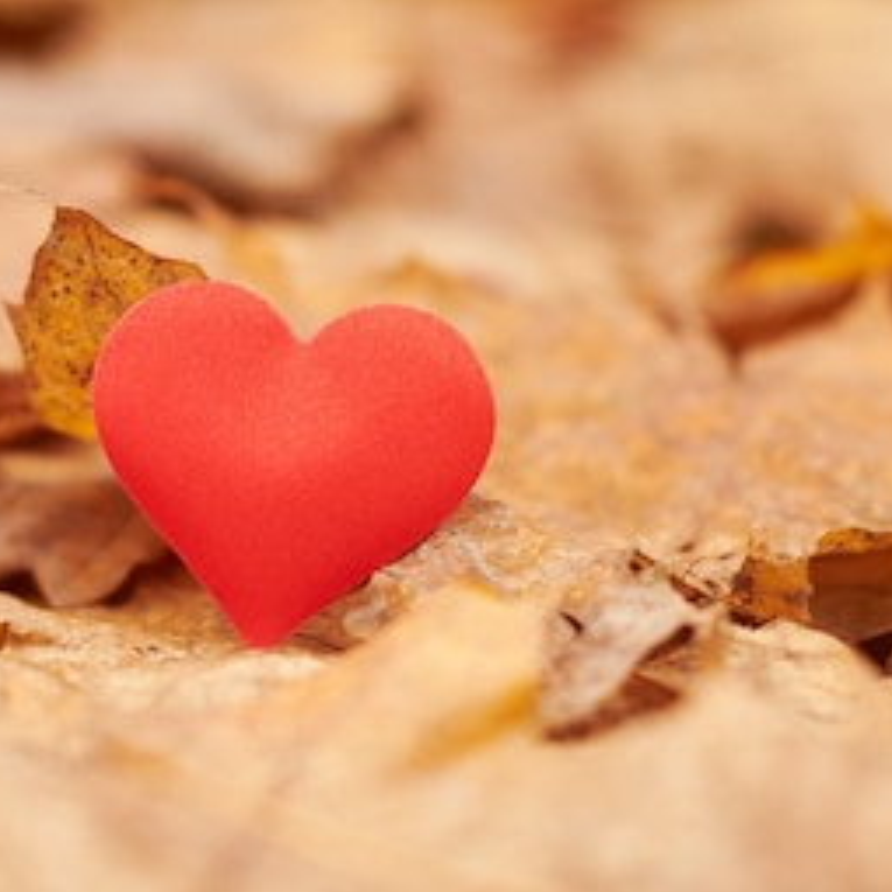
How much larger is the depth of point (505, 187) than that of the curled leaf at (82, 309)?
A: 0.28 m
B: 0.64 m
C: 0.18 m
D: 0.42 m
C
Report the depth value at the heart shape at (288, 442).
A: 0.30 m
B: 0.20 m
A
How far away does point (1, 421) sit from the point where this was shot?
A: 0.18 m
B: 0.09 m
C: 0.35 m
D: 0.05 m
C
Please tell me the depth of point (341, 397) as seen from the camera.
A: 0.59 m
B: 0.16 m
C: 0.31 m
C
